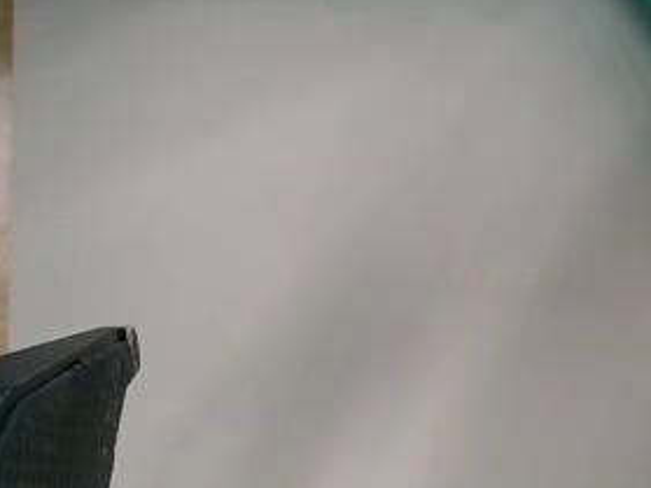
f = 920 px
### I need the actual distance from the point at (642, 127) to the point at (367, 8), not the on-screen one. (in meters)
0.097 m

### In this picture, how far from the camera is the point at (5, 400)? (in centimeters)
The camera is 7.6 cm from the point at (5, 400).

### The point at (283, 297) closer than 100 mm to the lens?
no

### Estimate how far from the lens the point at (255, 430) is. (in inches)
Maybe 7.3 in.

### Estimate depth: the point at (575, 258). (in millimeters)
215 mm.

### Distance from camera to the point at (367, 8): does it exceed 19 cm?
yes

